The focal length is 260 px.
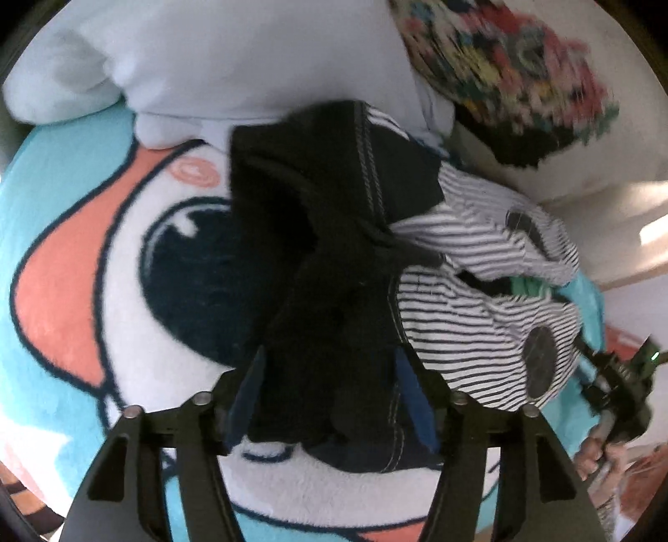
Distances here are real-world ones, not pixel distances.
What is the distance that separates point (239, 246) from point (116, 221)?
0.080 metres

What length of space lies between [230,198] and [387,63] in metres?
0.136

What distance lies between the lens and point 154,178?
121mm

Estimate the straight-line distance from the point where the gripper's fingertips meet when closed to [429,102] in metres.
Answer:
0.203

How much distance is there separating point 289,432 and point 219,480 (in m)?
0.063

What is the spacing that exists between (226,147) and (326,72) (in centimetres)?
7.9

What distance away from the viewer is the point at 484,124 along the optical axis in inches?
5.97

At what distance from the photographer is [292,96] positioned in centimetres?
12.9

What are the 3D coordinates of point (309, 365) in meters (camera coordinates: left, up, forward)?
(0.010, -0.038, 0.110)

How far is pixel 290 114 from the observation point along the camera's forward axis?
14.2 cm

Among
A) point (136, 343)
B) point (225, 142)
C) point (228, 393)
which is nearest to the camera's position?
point (228, 393)

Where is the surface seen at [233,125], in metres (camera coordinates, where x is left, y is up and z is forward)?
(0.063, 0.098, 0.133)

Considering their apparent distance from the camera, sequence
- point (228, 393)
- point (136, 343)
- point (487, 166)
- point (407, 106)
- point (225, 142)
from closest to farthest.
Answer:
point (228, 393) → point (136, 343) → point (225, 142) → point (407, 106) → point (487, 166)

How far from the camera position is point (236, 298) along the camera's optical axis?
125 millimetres

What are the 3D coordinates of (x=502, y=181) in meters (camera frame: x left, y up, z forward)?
(-0.189, 0.109, 0.223)

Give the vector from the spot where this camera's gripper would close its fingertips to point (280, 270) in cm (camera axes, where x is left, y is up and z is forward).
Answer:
(2.7, 4.0, 0.6)

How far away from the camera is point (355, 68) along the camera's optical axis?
4.68 inches

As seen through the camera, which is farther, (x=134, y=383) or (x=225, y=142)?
(x=225, y=142)

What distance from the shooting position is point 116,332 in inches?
3.72

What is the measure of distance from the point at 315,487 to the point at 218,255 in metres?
0.140

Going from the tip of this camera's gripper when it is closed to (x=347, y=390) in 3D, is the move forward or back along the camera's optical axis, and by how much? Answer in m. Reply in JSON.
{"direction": "back", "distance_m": 0.021}

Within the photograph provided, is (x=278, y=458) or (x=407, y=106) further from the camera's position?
(x=407, y=106)

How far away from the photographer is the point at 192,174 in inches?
5.15

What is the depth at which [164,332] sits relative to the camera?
106mm

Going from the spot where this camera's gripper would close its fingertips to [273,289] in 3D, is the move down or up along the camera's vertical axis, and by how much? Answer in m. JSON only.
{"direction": "up", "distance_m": 0.029}

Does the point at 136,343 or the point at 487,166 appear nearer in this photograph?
the point at 136,343
